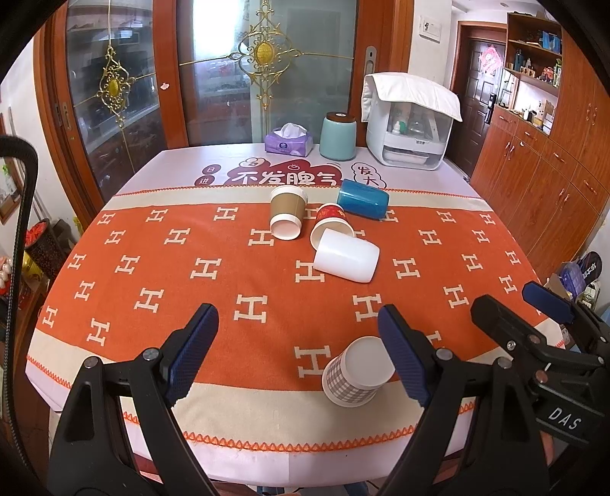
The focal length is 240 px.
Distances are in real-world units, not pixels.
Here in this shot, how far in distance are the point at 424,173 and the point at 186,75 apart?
889 millimetres

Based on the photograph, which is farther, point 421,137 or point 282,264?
point 421,137

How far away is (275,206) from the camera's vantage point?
1.363 ft

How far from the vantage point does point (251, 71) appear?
2.068ft

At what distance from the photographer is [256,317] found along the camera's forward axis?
0.315 metres

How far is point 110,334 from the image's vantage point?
260mm

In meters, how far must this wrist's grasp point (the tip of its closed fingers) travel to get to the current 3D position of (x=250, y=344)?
0.197

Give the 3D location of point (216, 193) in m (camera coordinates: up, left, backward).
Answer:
(0.113, 0.201, -0.537)

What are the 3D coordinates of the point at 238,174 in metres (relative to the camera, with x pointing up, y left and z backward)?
(0.179, 0.166, -0.610)

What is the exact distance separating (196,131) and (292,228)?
653mm

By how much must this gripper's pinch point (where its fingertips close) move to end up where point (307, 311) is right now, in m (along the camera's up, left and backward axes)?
(-0.068, -0.012, -0.196)

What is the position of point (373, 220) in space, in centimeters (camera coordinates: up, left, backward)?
(4.2, -15.7, -48.3)

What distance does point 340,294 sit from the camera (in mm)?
349

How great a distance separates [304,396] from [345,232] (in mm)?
254

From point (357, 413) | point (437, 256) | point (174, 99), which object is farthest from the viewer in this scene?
point (174, 99)

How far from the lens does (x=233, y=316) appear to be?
31.4 cm

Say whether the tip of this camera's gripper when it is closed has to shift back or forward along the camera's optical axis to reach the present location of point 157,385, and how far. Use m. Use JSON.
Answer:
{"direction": "back", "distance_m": 0.073}

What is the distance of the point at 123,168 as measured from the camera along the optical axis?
4.258 ft

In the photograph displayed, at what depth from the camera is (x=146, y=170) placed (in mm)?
641

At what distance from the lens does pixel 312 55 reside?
60.7 centimetres

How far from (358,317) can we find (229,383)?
200 mm

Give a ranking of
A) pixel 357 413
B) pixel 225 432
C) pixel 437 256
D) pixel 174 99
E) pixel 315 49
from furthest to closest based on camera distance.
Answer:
pixel 174 99
pixel 315 49
pixel 437 256
pixel 357 413
pixel 225 432

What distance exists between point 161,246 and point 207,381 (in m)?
0.278

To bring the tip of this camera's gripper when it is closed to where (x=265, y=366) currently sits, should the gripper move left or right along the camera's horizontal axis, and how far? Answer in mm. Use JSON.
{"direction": "left", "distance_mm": 43}

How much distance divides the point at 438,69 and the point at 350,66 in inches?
13.46

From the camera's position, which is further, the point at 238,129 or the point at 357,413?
the point at 238,129

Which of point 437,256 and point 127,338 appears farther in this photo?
point 437,256
